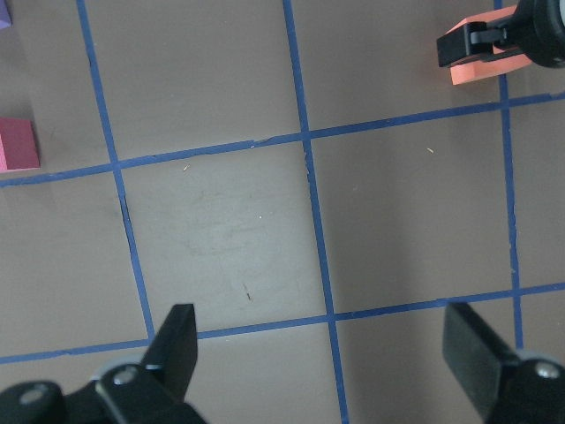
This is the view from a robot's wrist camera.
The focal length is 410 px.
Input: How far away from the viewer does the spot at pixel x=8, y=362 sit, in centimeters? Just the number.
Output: 56.4
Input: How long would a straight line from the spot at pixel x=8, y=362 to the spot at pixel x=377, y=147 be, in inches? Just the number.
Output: 22.5
